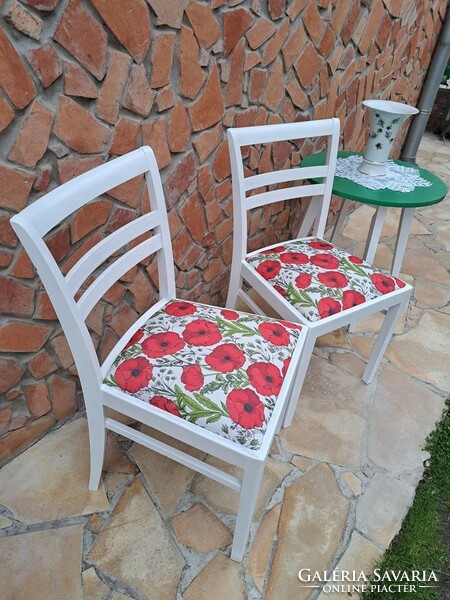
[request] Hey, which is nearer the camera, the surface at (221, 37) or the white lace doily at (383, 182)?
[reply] The surface at (221, 37).
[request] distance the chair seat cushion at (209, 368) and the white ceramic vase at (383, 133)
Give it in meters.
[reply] Around 1.03 metres.
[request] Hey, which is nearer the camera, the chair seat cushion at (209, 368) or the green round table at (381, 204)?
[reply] The chair seat cushion.
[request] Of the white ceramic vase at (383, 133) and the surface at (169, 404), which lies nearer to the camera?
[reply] The surface at (169, 404).
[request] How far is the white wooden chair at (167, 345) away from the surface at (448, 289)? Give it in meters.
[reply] Around 1.56 metres.
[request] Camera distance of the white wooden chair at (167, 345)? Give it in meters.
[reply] Around 1.40 metres.
